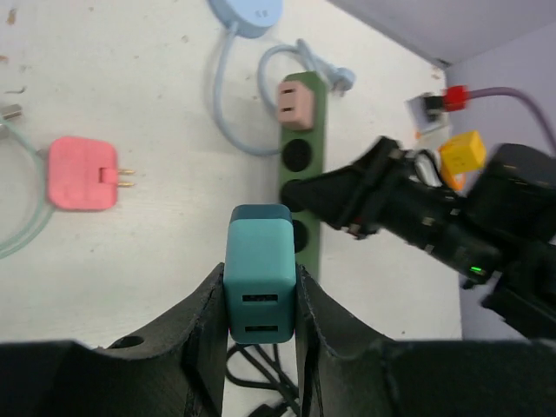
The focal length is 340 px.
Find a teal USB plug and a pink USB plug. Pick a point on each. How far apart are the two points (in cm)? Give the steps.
Teal USB plug: pixel (259, 268), depth: about 11.8 cm
Pink USB plug: pixel (83, 173), depth: about 30.4 cm
Gap in the image plane: about 18.1 cm
Depth gap = 30.4 - 11.8 = 18.6 cm
Distance = sqrt(gap in the image plane^2 + depth gap^2) = sqrt(18.1^2 + 18.6^2) = 26.0 cm
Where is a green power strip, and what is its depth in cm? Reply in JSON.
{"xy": [301, 161], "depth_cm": 36.8}
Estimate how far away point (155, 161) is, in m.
0.363
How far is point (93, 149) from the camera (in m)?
0.311
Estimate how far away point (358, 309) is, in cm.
53.7
